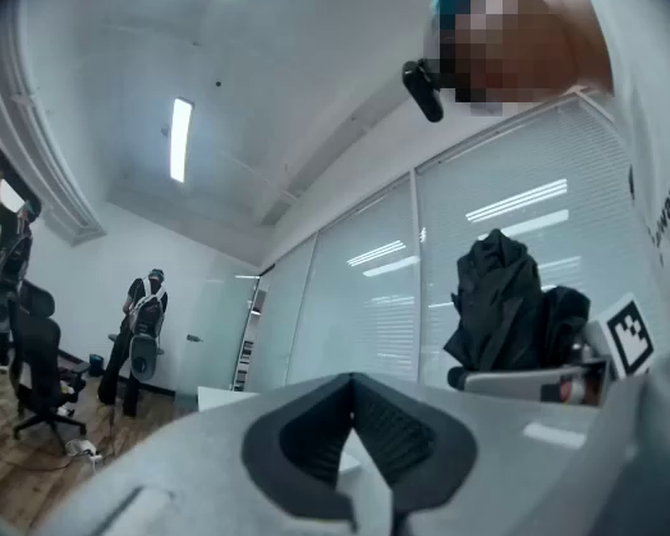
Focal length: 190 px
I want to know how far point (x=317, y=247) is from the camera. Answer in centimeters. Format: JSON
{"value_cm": 208.4}
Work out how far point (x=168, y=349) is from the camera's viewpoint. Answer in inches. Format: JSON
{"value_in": 90.9}
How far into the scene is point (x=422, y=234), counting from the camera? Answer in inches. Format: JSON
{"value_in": 43.2}
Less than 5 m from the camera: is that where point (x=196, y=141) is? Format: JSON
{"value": true}
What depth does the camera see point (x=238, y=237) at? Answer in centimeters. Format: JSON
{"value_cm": 368.0}
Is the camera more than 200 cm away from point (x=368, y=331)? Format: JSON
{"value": false}
